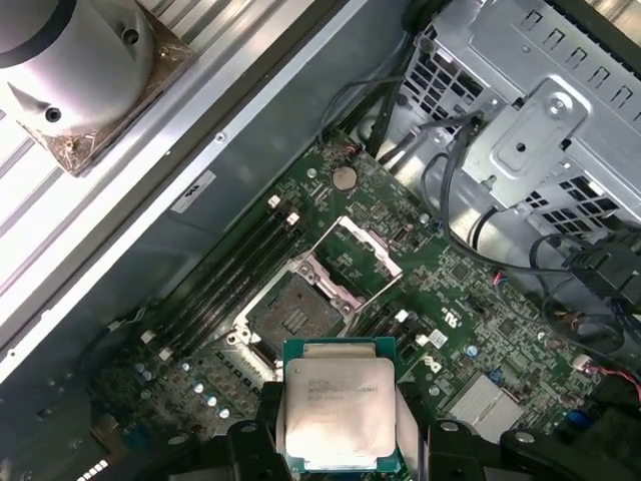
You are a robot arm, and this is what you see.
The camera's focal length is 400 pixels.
1. Is pixel <150, 70> in front of pixel <457, 39>, as seen from the camera? True or false?
false
2. Please determine whether the cpu cover at <360, 252> is closer to the camera than the small flat square silvery-beige cpu at <336, 402>. True or false?
false
3. How much further away from here is pixel <170, 328> than pixel <80, 411>? Round it.
2 in
4. Let me know the depth of pixel <415, 25>. Round it.
11 in
5. How far is the cpu cover at <360, 252> to the small flat square silvery-beige cpu at <336, 402>? Round it.
7 in
